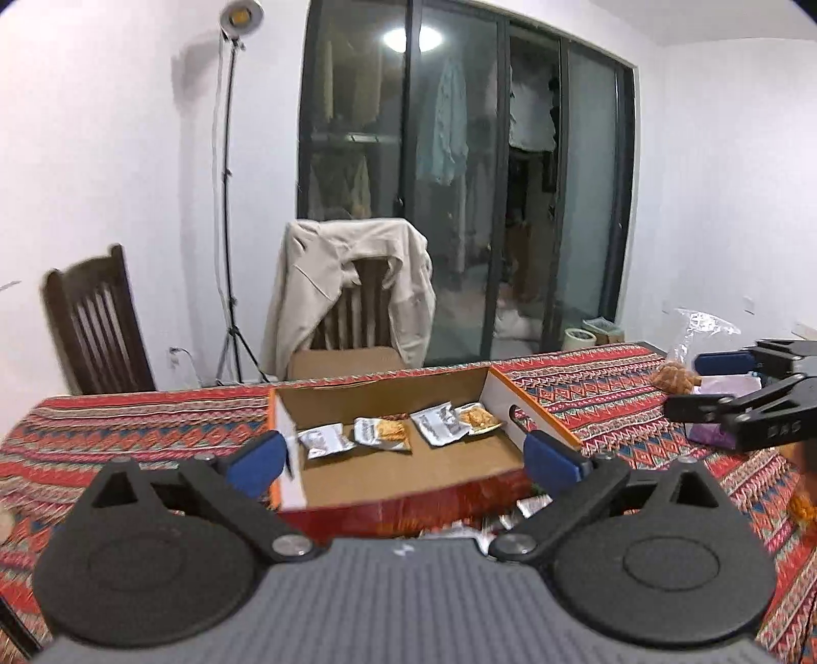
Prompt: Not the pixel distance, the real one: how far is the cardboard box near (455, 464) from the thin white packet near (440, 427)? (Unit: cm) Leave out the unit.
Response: 6.6

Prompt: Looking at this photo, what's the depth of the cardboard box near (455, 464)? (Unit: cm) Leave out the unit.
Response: 45.8

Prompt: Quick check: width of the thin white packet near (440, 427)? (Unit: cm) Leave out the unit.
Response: 5.3

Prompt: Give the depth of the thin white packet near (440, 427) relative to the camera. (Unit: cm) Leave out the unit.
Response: 51.2

